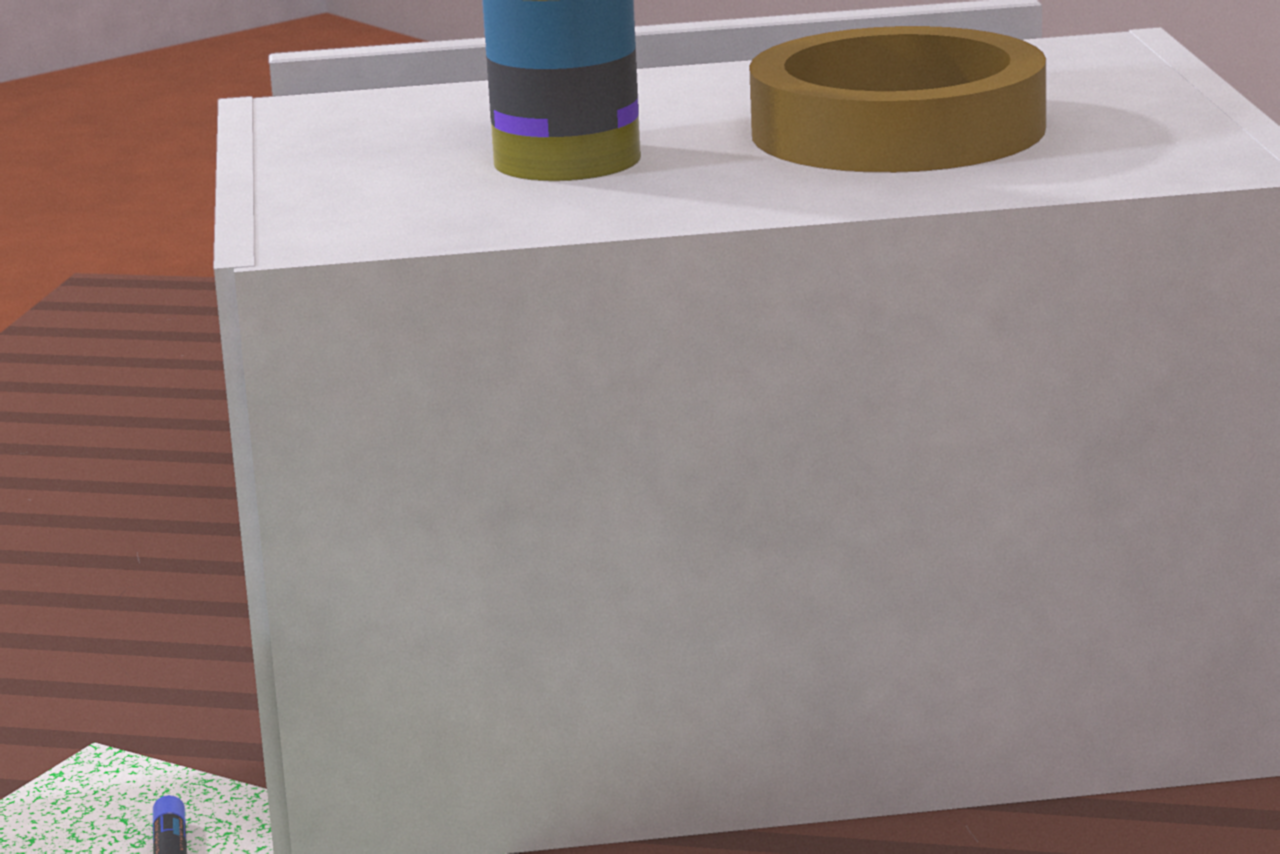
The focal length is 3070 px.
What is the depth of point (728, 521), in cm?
97.8
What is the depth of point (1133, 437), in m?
0.985
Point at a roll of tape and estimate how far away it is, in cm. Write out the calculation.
Pixel: (898, 117)
Endpoints: (750, 99), (1045, 99)
Apparent size = 1045 - 750 = 295 px
Actual size: about 9.7 cm
Depth = focal length * actual size / apparent size = 3070 * 9.7 / 295 = 100.9 cm
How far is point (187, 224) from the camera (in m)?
3.917
